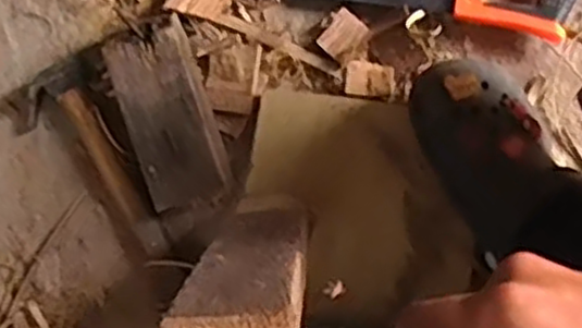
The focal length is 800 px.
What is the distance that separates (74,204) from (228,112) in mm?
158

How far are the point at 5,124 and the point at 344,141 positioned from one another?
303 mm

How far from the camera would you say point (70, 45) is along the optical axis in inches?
28.91

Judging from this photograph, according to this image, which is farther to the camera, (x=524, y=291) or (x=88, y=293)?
(x=88, y=293)

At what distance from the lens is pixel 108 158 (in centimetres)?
70.4

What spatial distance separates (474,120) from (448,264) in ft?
0.430

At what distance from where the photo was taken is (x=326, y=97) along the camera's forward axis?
27.57 inches

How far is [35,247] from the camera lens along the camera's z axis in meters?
0.724

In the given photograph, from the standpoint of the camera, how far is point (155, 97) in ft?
2.207

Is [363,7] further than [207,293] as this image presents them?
Yes

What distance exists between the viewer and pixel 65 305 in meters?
0.714

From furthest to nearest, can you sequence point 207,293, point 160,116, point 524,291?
point 160,116 > point 207,293 > point 524,291

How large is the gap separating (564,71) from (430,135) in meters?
0.157

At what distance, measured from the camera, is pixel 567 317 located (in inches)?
11.02

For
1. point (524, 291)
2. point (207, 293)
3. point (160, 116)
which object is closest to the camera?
point (524, 291)

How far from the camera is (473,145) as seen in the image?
2.057ft

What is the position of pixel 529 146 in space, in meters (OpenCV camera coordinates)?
(0.191, -0.014, 0.625)

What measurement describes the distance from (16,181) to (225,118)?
0.194 m

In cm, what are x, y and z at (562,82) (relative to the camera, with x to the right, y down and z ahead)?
(24.8, -7.4, 70.5)

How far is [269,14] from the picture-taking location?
72.1cm

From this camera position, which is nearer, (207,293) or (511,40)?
(207,293)

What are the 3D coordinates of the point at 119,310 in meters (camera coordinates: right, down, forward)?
(-0.147, 0.124, 0.715)

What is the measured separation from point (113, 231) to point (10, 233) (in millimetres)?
91
